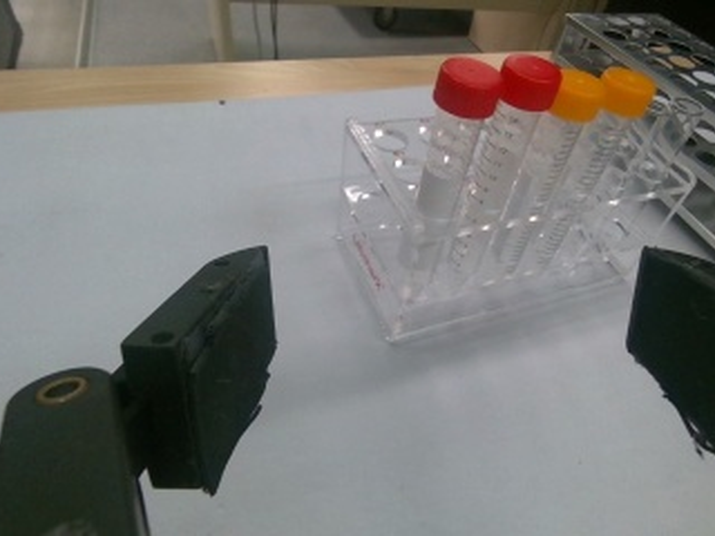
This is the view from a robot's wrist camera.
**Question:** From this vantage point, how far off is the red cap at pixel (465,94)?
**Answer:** In camera coordinates, the red cap at pixel (465,94) has a depth of 0.150m.

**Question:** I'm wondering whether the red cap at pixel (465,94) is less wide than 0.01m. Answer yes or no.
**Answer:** no

